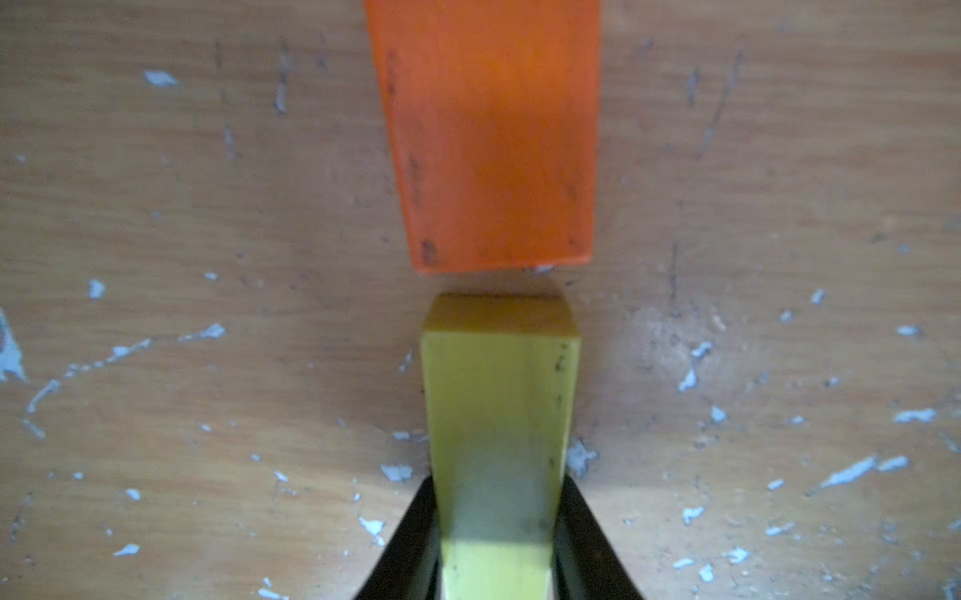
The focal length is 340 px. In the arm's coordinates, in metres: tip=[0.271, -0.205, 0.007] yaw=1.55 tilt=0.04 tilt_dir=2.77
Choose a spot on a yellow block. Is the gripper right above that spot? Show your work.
Yellow block: at (488, 521)
Going straight down, the gripper lands at: (492, 494)
Offset right in the picture ≈ -0.001 m
Offset up in the picture ≈ 0.011 m (measured in the arm's xy plane; from this camera angle, the point appears below the landing spot)
Picture right, in the arm's axes = (cos(yaw), sin(yaw)) = (cos(1.55), sin(1.55)) = (0.021, 1.000)
Picture up, in the arm's axes = (-sin(yaw), cos(yaw)) = (-1.000, 0.021)
Move = offset right × picture right + offset up × picture up = -0.001 × (0.021, 1.000) + 0.011 × (-1.000, 0.021) = (-0.011, -0.001) m
Target = tip + move = (0.271, -0.205) + (-0.011, -0.001) = (0.260, -0.206) m
Length of the move = √((-0.011)² + (-0.001)²) = 0.011 m
Lined up (within 0.02 m)? 0.011 < 0.02, so yes
